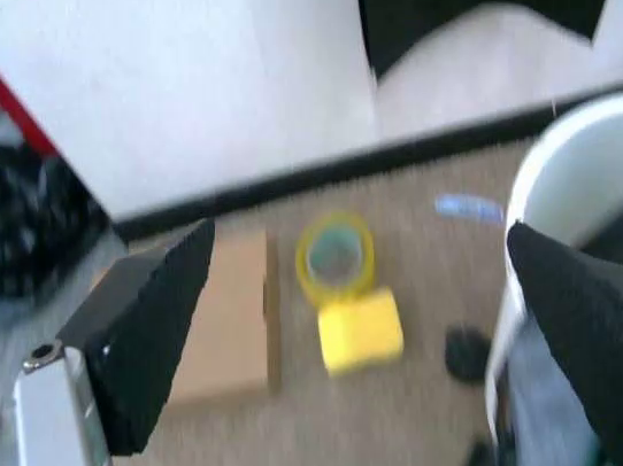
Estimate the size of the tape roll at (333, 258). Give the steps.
Actual size ≈ 11.8 cm
Opposite edges: (296, 268), (372, 248)
Apparent size = √((372 - 296)² + (268 - 248)²) = 79 px
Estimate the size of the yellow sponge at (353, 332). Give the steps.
Actual size ≈ 11.2 cm
Opposite edges: (321, 342), (399, 320)
Apparent size = √((399 - 321)² + (342 - 320)²) = 81 px
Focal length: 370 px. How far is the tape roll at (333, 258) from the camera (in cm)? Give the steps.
Distance = focal length · actual size / apparent size = 370 · 11.8 / 79 = 55.3 cm
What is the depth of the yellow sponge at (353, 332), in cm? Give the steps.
Distance = focal length · actual size / apparent size = 370 · 11.2 / 81 = 51.2 cm
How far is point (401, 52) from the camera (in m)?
0.452
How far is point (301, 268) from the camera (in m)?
0.564
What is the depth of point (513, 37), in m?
0.530
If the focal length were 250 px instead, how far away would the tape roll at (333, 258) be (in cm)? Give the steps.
Distance = focal length · actual size / apparent size = 250 · 11.8 / 79 = 37.3 cm
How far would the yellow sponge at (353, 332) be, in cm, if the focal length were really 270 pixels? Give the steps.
Distance = focal length · actual size / apparent size = 270 · 11.2 / 81 = 37.3 cm
